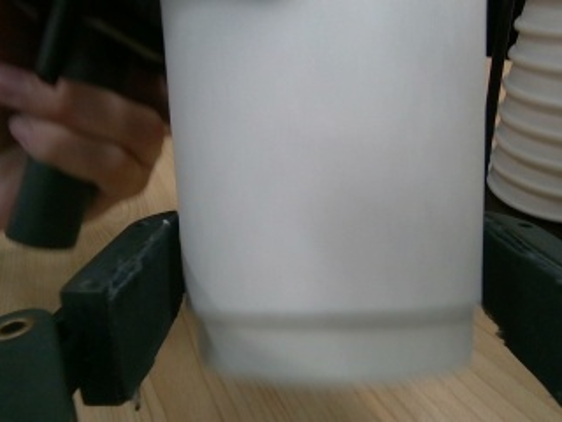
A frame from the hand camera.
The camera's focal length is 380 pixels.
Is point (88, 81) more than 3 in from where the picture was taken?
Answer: Yes
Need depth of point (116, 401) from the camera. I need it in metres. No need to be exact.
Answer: I'd say 0.07 m.
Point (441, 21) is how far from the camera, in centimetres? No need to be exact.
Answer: About 6 cm.
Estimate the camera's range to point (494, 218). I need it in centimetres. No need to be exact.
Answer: The depth is 9 cm.
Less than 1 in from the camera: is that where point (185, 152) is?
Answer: No
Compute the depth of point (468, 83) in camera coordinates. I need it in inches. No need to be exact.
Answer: The camera is 3 in from point (468, 83).
